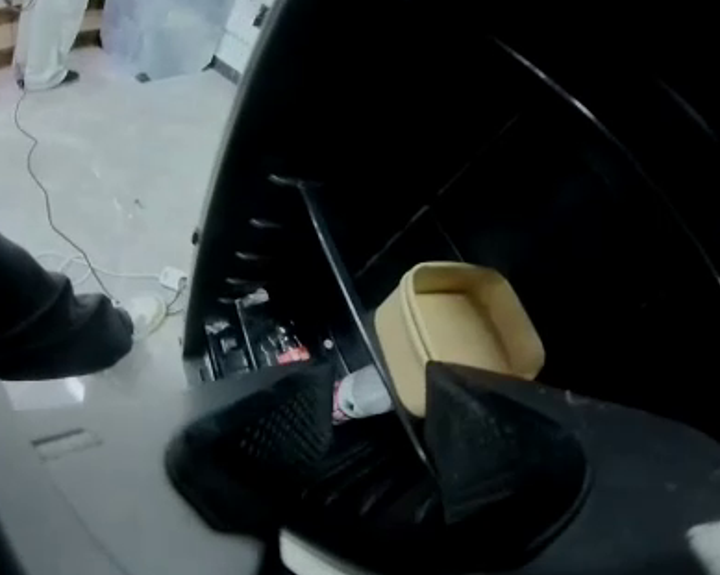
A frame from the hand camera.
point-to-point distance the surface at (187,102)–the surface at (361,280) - 134 centimeters.
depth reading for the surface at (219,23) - 103 centimeters.
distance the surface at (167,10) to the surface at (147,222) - 104 centimeters.
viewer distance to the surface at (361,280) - 55 centimeters.
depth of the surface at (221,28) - 108 centimeters.
